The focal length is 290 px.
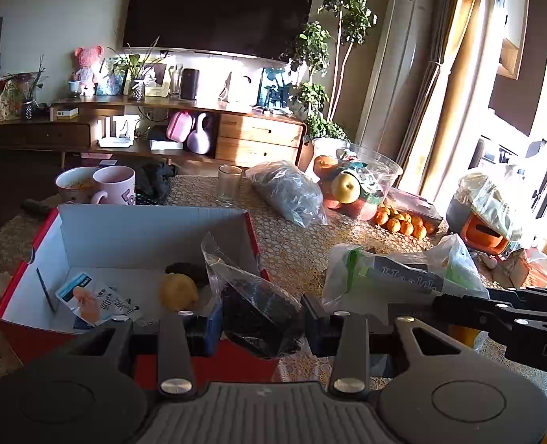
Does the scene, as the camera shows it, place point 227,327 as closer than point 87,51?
Yes

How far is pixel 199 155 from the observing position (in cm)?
182.6

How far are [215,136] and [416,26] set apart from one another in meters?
1.484

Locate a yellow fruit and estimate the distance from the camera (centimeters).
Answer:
[178, 292], 32.0 centimeters

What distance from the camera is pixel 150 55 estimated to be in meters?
1.646

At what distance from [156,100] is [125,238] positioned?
1.627 m

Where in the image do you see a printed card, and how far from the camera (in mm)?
(97, 299), 307 mm

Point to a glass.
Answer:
[229,184]

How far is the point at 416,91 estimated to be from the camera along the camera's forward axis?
1546 millimetres

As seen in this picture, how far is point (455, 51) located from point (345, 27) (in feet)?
2.319

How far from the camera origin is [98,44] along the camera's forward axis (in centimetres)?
152.9

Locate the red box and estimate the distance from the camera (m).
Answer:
[22,278], 0.222 m

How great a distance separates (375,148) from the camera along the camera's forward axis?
1821 millimetres

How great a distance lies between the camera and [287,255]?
0.539 meters

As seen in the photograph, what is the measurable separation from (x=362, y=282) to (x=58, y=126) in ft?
6.911

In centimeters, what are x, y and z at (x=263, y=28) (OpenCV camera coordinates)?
(-5.4, -125.6, 162.0)

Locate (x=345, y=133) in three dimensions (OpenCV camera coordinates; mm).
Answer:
(489, -601, 1901)

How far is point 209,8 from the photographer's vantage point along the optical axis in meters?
1.504

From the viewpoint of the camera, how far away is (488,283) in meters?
0.584

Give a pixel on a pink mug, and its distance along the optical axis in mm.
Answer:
[117, 185], 455 mm

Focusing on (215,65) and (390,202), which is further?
(215,65)

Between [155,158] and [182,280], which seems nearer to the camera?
[182,280]

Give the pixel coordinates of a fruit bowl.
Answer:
(361, 187)
